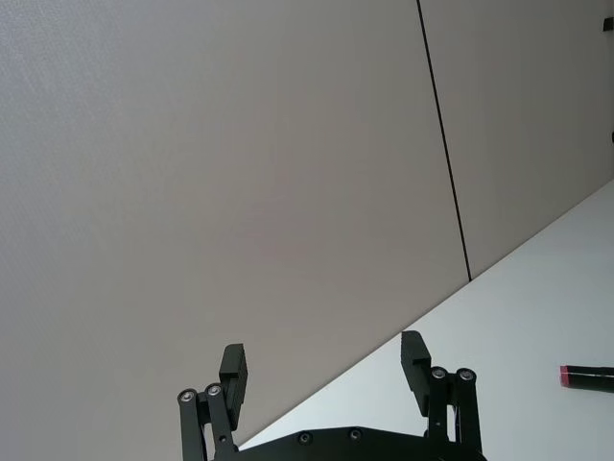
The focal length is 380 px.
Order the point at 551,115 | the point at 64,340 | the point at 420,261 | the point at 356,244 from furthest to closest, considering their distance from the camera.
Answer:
the point at 551,115
the point at 420,261
the point at 356,244
the point at 64,340

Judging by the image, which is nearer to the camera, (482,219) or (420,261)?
(420,261)

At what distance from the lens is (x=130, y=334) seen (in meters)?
0.30

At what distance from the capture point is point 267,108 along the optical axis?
332 millimetres

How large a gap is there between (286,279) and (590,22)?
60.1 cm

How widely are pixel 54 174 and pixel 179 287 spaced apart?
0.406 feet

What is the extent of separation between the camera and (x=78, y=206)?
27.1 cm

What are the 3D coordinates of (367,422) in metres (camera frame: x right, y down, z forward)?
(0.053, 0.177, 0.338)

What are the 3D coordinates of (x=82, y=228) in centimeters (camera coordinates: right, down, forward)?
(-16.5, 0.2, 27.3)

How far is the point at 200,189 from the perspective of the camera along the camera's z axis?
312mm

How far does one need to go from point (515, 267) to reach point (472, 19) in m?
0.32

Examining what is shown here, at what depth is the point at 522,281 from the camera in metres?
0.47

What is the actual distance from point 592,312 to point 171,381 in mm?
416

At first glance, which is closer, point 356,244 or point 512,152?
point 356,244

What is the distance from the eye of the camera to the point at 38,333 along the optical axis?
0.27 meters

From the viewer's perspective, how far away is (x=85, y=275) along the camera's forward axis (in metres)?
0.28

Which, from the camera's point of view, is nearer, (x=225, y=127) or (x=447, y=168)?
(x=225, y=127)

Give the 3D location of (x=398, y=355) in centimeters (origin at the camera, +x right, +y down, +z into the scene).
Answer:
(9.7, 14.1, 40.6)

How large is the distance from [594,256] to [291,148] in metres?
0.41

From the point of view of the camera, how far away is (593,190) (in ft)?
2.08

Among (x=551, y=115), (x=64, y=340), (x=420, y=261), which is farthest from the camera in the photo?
(x=551, y=115)

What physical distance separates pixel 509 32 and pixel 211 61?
1.297 ft

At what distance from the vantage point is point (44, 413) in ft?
0.90
